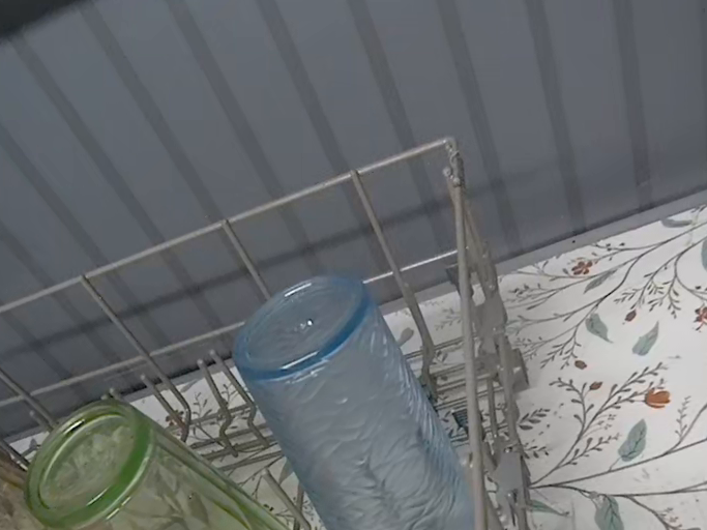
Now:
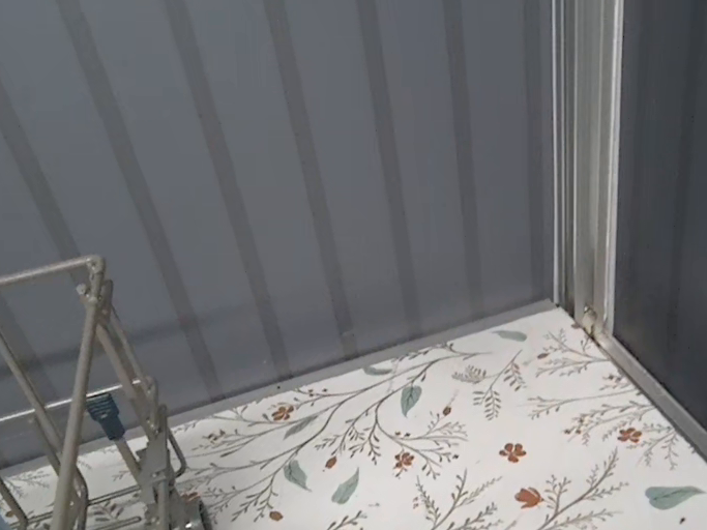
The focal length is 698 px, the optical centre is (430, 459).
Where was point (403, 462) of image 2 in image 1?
[703, 316]
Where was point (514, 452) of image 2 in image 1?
out of view
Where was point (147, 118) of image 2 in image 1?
out of view
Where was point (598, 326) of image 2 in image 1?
out of view
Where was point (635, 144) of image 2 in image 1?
out of view
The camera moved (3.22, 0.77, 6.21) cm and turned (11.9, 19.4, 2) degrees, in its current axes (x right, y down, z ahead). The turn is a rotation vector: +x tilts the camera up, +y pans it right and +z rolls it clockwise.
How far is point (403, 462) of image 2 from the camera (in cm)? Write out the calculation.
Match in image 1: (703, 316)
Lens distortion: small, but non-square pixels can throw off triangulation
Depth ≈ 45.5 cm
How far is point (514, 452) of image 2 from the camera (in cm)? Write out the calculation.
Match in image 1: out of view, so can't triangulate
Depth ≈ 44.4 cm
